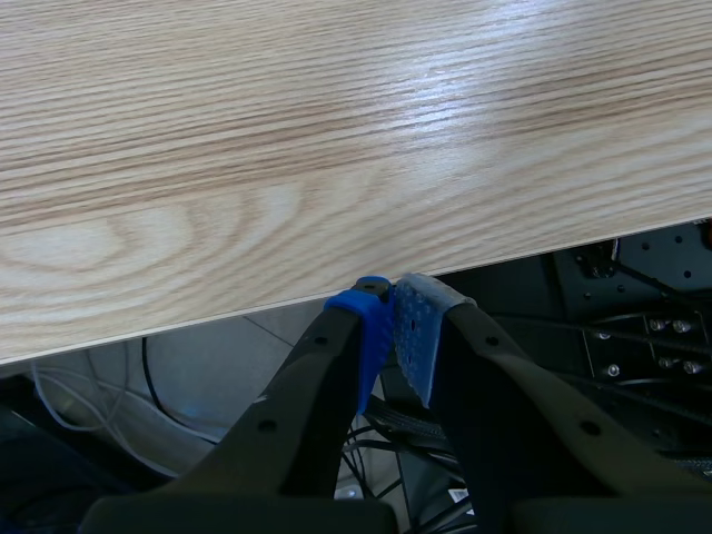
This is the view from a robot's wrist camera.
Estimate the true distance between the surface at [662, 80] and the surface at [583, 96].
Answer: 2.7 cm
Judging by depth only, is the surface at [545, 416] nearer to the viewer than the surface at [662, 80]? True or false?
Answer: true
Need depth of the surface at [2, 199] from the camera.
Answer: 12.4 cm
which is nearer, the surface at [666, 403] or the surface at [583, 96]
Answer: the surface at [583, 96]
Could you tell me how far apart the surface at [314, 340] and the surface at [545, 416] really are?
Answer: 4.5 cm
Where along the depth axis is the surface at [570, 426], counting from the camera?
Answer: 6.5 cm
Distance of the surface at [314, 340] from the lens?
Answer: 9.0 cm
